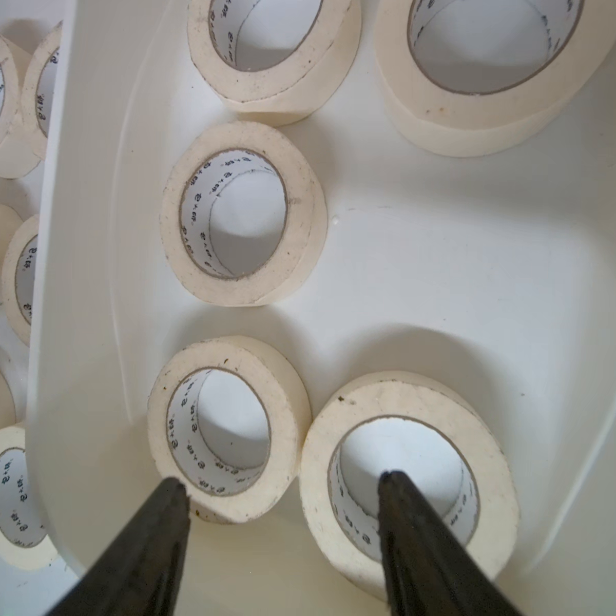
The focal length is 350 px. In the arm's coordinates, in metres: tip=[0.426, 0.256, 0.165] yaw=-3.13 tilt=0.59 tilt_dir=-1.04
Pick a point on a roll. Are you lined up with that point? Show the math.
Roll: at (236, 148)
Spot straight below the gripper: (338, 401)
Offset right in the picture ≈ -0.066 m
Offset up in the picture ≈ 0.149 m
Picture right, in the arm's axes = (cos(yaw), sin(yaw)) = (cos(-3.13), sin(-3.13)) = (-1.000, -0.012)
Picture up, in the arm's axes = (-sin(yaw), cos(yaw)) = (0.012, -1.000)
Move = offset right * picture right + offset up * picture up = -0.066 * (-1.000, -0.012) + 0.149 * (0.012, -1.000) = (0.068, -0.148) m
New position = tip + move = (0.426, 0.256) + (0.068, -0.148) = (0.494, 0.108) m
Length of the move = sqrt(0.068^2 + (-0.148)^2) = 0.163 m
Lined up (within 0.02 m)? 0.163 >= 0.02, so no
